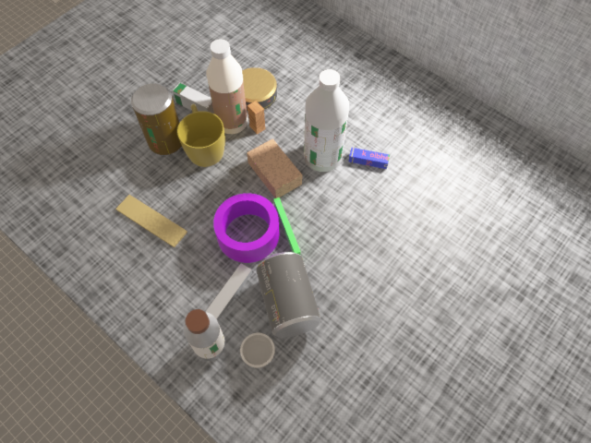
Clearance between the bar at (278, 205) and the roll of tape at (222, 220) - 0.3 inches
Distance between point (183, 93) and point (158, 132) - 4.9 inches
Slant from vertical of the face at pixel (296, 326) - 1°
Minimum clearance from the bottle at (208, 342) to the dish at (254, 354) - 1.0 inches
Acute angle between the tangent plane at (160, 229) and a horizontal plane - 1°
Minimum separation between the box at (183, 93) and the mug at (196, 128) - 0.5 inches
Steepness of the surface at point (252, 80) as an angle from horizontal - 0°
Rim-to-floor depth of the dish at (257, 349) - 0.7 inches
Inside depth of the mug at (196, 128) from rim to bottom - 2.5 inches
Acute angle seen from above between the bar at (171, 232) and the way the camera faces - 57°
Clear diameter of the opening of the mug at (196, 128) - 2.9 inches
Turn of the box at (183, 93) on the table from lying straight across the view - 31°
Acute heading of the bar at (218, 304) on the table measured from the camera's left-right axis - 58°
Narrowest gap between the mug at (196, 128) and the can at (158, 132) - 0.2 inches
